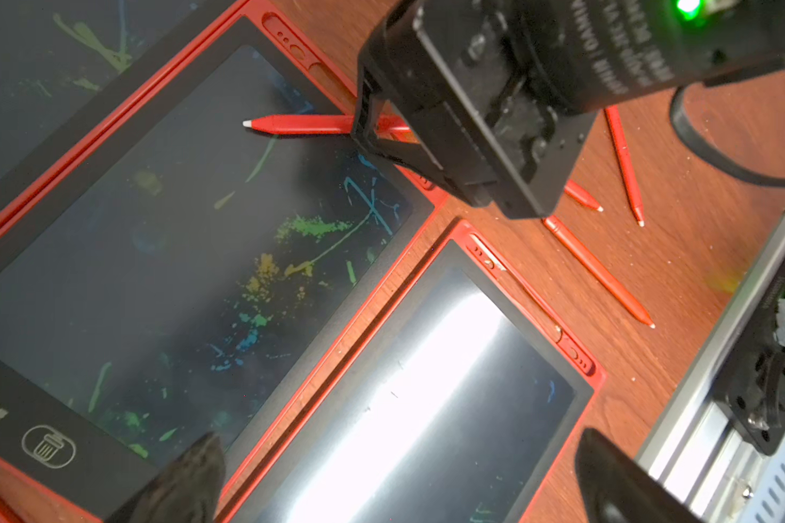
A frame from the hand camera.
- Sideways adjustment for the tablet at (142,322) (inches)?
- 4.7 inches to the left, roughly.
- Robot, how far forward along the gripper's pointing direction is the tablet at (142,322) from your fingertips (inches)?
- Approximately 2.7 inches.
